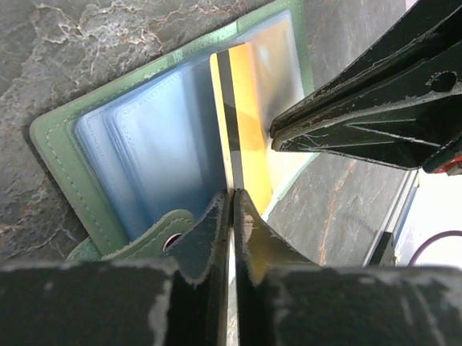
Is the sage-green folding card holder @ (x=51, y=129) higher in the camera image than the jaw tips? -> Yes.
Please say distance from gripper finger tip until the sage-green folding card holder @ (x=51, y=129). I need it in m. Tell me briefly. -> Looks like 0.076 m.
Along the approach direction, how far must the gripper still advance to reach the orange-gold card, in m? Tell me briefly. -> 0.044 m forward.
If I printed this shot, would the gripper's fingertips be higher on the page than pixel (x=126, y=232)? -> Yes.
